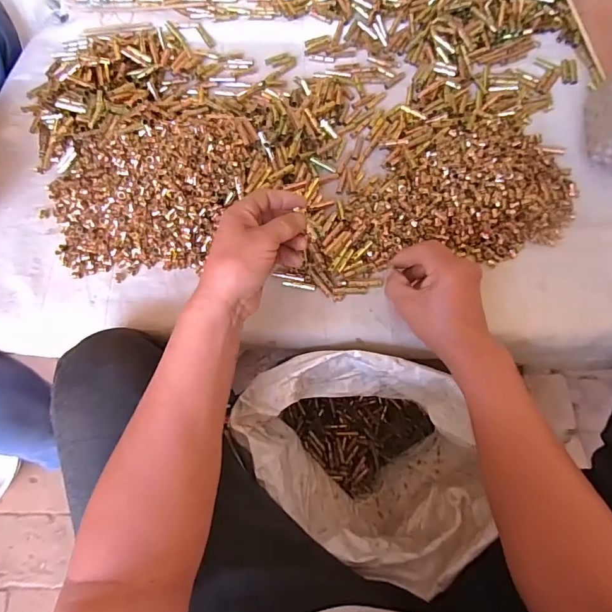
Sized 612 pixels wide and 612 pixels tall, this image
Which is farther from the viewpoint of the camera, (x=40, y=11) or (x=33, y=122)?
(x=40, y=11)

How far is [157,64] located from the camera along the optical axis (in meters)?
0.611

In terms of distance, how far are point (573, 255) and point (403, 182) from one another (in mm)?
222

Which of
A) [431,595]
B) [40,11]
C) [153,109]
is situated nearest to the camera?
[431,595]

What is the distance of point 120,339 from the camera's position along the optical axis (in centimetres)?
42.4

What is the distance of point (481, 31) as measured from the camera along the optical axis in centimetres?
63.0

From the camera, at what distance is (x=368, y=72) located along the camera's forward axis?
0.616 meters

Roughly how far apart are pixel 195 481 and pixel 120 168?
0.415m

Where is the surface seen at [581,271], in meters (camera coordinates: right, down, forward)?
(0.330, -0.045, 0.524)

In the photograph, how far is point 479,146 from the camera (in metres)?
0.553

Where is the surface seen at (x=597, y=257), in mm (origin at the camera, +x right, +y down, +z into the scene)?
(350, -63, 523)

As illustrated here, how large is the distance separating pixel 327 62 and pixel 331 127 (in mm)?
143

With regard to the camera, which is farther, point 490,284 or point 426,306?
point 490,284

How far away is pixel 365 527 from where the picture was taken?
2.136 ft

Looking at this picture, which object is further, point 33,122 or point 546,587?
point 33,122

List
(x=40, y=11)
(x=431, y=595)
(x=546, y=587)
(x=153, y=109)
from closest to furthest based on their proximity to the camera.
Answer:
(x=546, y=587) < (x=431, y=595) < (x=153, y=109) < (x=40, y=11)

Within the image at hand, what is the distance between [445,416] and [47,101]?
0.688 meters

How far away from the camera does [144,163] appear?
1.749ft

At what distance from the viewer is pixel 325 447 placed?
0.776m

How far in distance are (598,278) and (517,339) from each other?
0.132 m

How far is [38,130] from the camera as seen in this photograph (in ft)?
1.916

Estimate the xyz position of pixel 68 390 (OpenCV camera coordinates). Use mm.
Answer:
(-223, 76, 395)

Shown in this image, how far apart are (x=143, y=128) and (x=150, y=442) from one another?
0.429m
